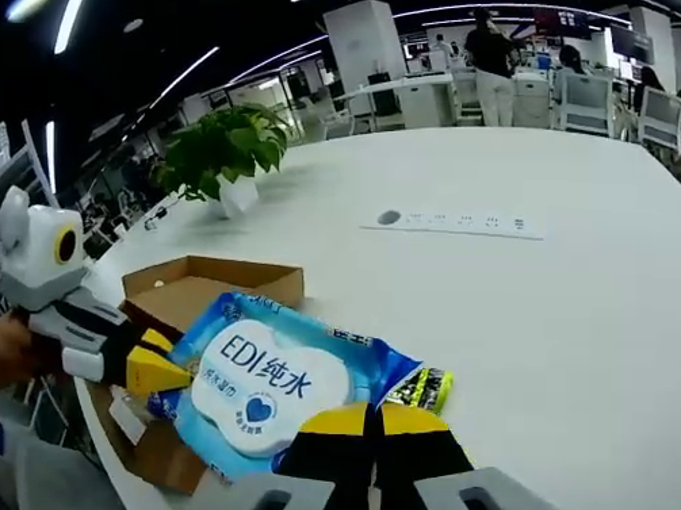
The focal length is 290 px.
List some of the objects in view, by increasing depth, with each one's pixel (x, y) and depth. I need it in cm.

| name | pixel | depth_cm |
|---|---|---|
| brown cardboard box | [168, 298] | 35.3 |
| white power strip | [479, 223] | 40.4 |
| green potted plant | [217, 158] | 54.4 |
| white office chair | [465, 80] | 222.5 |

